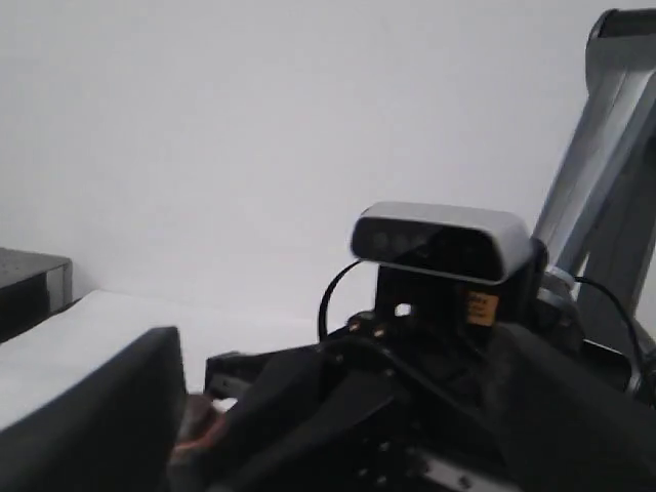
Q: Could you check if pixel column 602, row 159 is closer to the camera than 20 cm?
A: No
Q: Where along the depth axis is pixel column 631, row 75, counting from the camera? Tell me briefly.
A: It's 38.9 cm away.
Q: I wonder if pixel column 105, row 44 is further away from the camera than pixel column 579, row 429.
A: Yes
